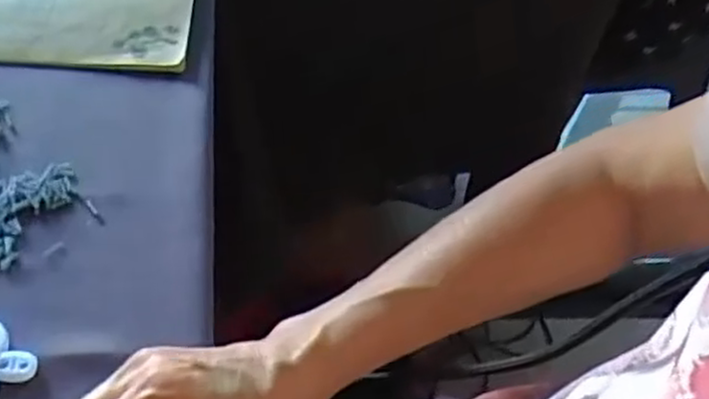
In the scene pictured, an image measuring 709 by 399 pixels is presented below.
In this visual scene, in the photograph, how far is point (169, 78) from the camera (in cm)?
52.9

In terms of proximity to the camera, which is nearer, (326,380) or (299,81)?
(326,380)

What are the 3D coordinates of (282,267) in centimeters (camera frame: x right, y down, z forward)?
(-10.2, 9.4, 102.6)

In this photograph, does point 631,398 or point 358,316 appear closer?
point 631,398

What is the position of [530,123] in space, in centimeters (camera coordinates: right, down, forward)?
(20.7, -9.2, 90.9)

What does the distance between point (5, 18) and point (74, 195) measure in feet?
0.63

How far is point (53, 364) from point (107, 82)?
8.93 inches

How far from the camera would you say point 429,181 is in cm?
109.0

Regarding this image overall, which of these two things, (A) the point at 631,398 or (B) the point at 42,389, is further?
(B) the point at 42,389

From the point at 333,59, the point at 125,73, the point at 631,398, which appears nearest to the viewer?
the point at 631,398

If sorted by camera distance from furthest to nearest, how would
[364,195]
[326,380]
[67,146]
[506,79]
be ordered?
[364,195]
[506,79]
[67,146]
[326,380]

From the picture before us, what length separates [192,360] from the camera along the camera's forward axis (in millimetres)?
328

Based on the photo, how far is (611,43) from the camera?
884 mm

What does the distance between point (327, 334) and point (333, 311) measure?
0.02 meters

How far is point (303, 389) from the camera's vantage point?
350 millimetres

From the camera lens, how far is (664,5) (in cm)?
87.0

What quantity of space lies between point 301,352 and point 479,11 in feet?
1.52

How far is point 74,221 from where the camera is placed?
1.419 ft

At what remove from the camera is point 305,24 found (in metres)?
0.68

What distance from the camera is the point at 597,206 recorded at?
1.307ft

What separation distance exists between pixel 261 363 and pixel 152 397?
0.184 ft

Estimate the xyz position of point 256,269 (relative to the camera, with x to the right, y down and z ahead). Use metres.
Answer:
(-0.136, 0.097, 1.008)

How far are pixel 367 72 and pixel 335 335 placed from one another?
1.463ft
